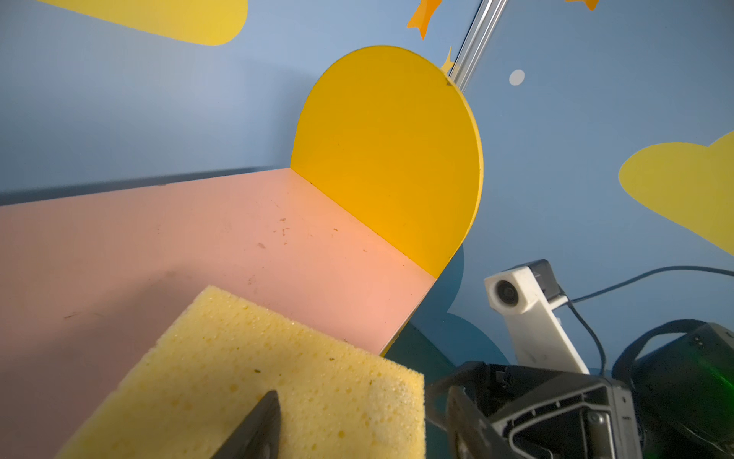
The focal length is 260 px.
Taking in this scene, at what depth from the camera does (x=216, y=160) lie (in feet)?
0.97

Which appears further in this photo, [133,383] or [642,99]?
[642,99]

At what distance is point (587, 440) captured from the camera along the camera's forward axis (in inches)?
5.23

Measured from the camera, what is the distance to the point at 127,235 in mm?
156

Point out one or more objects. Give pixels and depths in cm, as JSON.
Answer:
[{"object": "pink board", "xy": [199, 238], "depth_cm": 17.2}, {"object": "sponge", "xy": [278, 357], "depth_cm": 11.0}]

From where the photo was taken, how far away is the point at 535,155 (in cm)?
51.9

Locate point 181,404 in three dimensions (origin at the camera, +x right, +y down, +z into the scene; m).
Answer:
(-0.062, 0.048, 0.088)

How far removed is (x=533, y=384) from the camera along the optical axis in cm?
17.7

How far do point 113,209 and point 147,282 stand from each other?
0.212ft

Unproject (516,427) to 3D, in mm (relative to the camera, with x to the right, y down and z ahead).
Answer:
(88, 92, 145)

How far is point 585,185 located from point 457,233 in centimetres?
44.9

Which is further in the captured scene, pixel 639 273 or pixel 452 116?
pixel 639 273

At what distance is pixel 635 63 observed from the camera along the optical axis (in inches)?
16.44

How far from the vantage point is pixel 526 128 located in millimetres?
516

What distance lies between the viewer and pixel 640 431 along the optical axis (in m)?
0.14

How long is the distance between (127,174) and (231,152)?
9.8 cm

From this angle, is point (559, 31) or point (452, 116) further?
point (559, 31)

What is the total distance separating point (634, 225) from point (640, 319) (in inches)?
6.75
